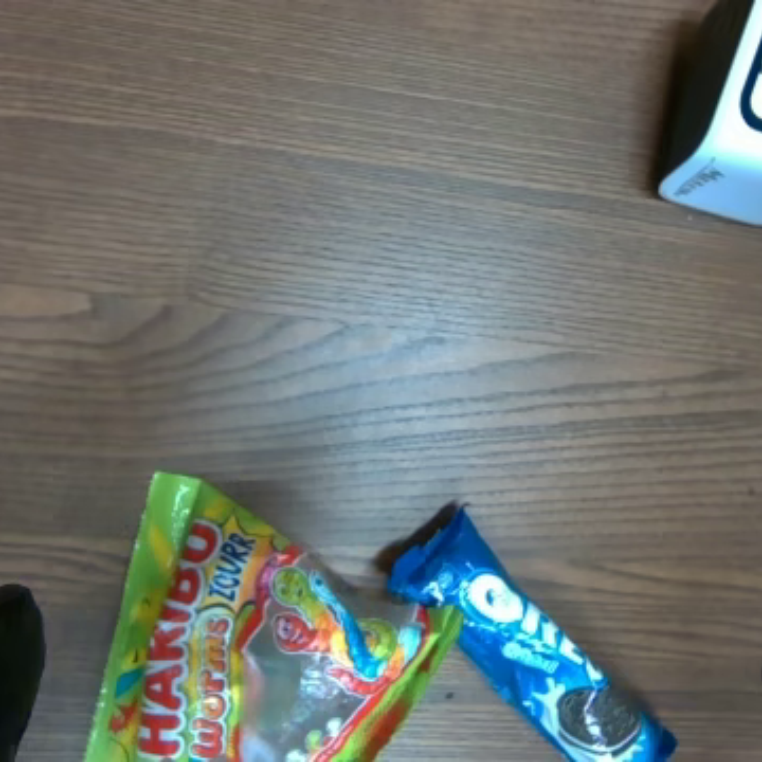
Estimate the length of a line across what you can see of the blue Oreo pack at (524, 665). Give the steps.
Physical span ≈ 4.5 cm
Opposite edges: (498, 690), (561, 631)
Apparent span = √((561 − 498)² + (690 − 631)²) = 86 px
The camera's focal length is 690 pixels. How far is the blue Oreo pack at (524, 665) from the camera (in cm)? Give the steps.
Depth = focal length × physical span / apparent span = 690 × 4.5 / 86 = 36.1 cm
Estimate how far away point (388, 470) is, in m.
0.375
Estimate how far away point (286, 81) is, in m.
0.372
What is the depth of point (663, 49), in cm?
41.6
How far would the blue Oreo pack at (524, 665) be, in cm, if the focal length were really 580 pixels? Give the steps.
Depth = focal length × physical span / apparent span = 580 × 4.5 / 86 = 30.3 cm
